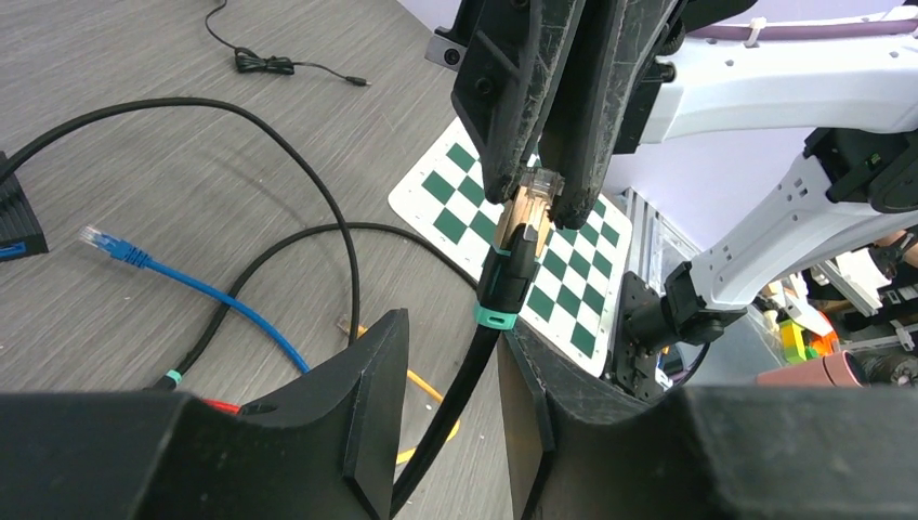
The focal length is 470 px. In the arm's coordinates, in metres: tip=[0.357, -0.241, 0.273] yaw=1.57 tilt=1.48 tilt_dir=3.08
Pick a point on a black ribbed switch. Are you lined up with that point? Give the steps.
Black ribbed switch: at (24, 243)
Where the gripper would land if lowered straight down: (448, 318)
Offset right in the image ≈ -0.179 m
Offset up in the image ≈ 0.108 m
Image right, in the arm's axes = (cos(yaw), sin(yaw)) = (cos(1.57), sin(1.57)) = (0.001, 1.000)
Image up, in the arm's axes = (-sin(yaw), cos(yaw)) = (-1.000, 0.001)
Move = offset right · image right + offset up · image up = -0.179 · (0.001, 1.000) + 0.108 · (-1.000, 0.001) = (-0.108, -0.179) m
Target = tip + move = (0.357, -0.241) + (-0.108, -0.179) = (0.249, -0.420) m
Length of the move = √((-0.108)² + (-0.179)²) = 0.209 m
Lined up (within 0.02 m)? 0.209 ≥ 0.02, so no
